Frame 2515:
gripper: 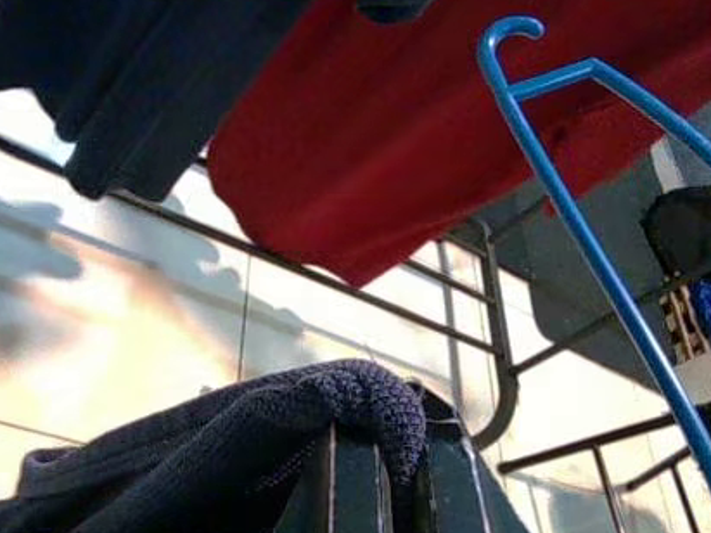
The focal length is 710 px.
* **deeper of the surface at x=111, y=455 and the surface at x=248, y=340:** surface at x=248, y=340
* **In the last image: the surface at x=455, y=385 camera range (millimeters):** 1271
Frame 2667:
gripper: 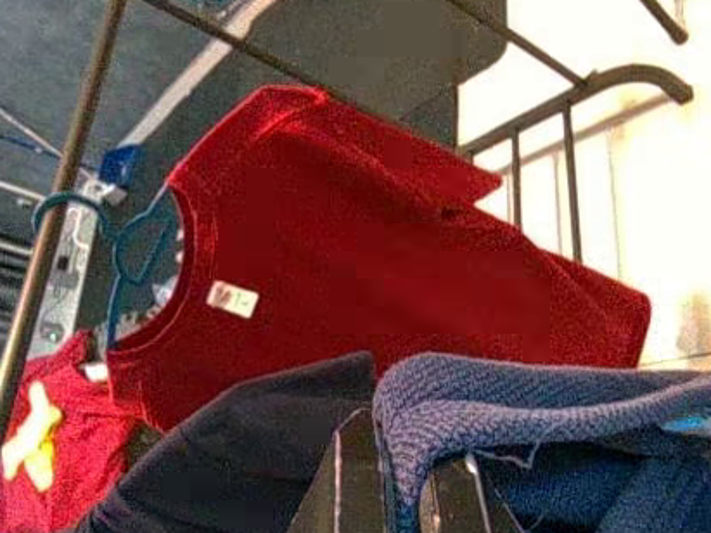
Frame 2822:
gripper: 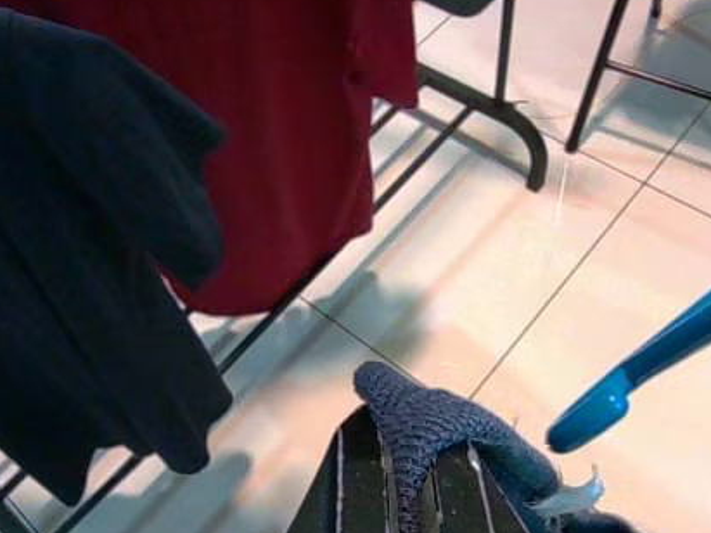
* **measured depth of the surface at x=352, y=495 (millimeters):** 83
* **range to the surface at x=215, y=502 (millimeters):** 975
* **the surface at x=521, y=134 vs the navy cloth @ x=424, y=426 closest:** navy cloth @ x=424, y=426
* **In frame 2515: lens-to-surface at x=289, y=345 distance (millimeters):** 1052
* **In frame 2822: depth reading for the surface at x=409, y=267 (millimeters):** 1142
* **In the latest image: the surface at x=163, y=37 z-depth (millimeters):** 571
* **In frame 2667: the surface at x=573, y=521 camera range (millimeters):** 103
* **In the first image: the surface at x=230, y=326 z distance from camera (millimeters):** 995
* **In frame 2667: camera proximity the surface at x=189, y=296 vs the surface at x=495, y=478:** surface at x=495, y=478
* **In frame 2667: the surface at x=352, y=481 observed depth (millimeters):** 82
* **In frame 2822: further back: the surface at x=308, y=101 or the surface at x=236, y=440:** surface at x=236, y=440
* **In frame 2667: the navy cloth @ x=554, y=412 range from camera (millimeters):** 97
